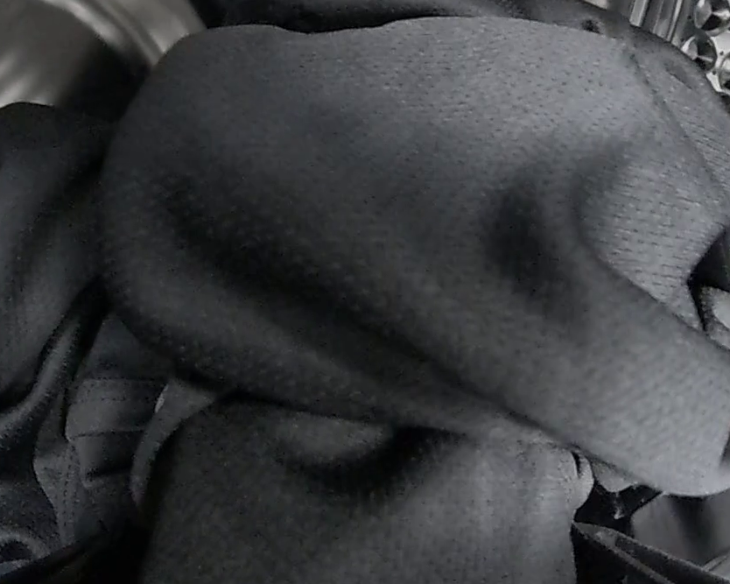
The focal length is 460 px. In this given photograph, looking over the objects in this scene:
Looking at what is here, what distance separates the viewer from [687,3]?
0.716ft

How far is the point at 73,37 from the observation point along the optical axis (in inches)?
5.87

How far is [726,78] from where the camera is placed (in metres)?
0.214

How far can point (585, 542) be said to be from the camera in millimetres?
76

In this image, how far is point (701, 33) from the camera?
21.9 cm

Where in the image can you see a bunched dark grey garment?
(410, 231)

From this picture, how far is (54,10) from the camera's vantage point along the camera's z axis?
5.50 inches
